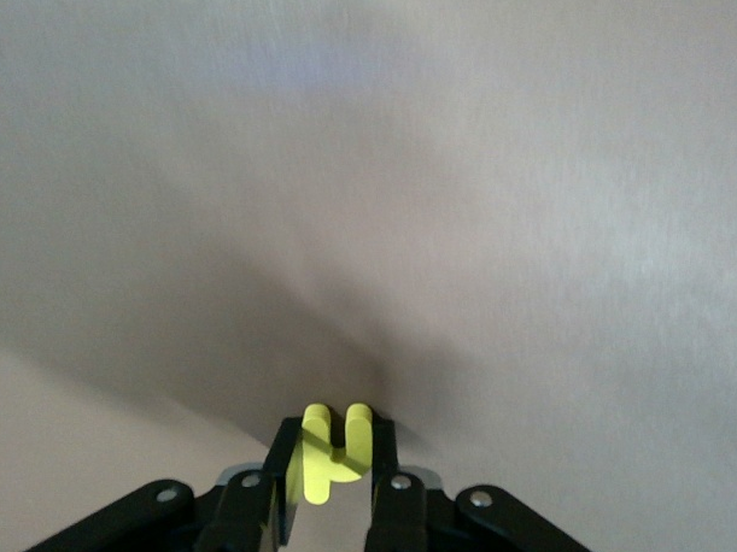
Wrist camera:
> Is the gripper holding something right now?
Yes, there's a small piece pinched between its jaws.
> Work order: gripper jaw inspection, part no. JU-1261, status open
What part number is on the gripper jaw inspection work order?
The part number is JU-1261.
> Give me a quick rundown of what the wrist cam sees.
A black two-jaw gripper at the bottom of the frame is holding a small yellow piece shaped like a letter. Behind it is a plain greyish surface with soft shadows, and nothing else is on it.
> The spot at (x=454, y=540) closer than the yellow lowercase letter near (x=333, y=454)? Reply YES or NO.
YES
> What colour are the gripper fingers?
The gripper fingers are black.
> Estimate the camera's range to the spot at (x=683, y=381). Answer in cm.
14.1 cm
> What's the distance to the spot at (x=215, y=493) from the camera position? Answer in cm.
12.0 cm
